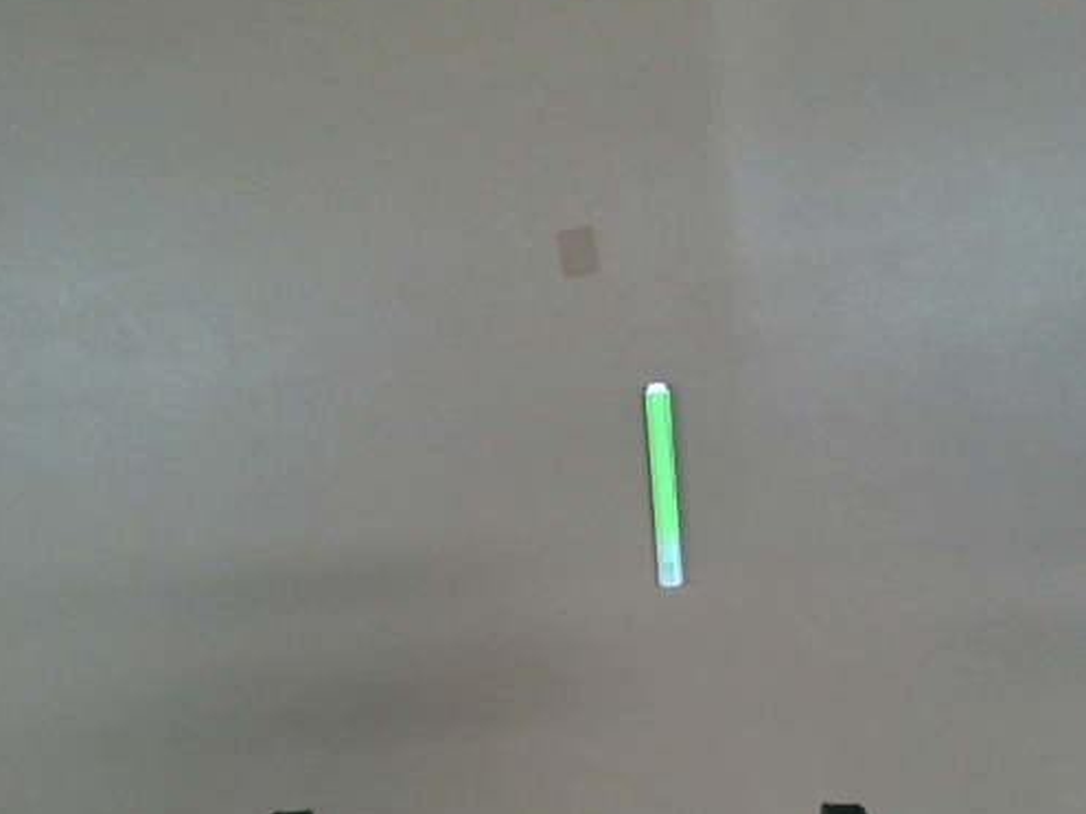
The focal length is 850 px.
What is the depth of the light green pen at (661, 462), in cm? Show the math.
Real span ≈ 13.4 cm
Opposite edges: (656, 383), (671, 586)
Span in the image = √((671 − 656)² + (586 − 383)²) = 204 px
Distance = focal length × real span ÷ span in the image = 850 × 13.4 ÷ 204 = 55.8 cm
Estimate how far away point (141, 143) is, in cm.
54.0
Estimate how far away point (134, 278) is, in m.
0.55
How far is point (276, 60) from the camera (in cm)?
53.2
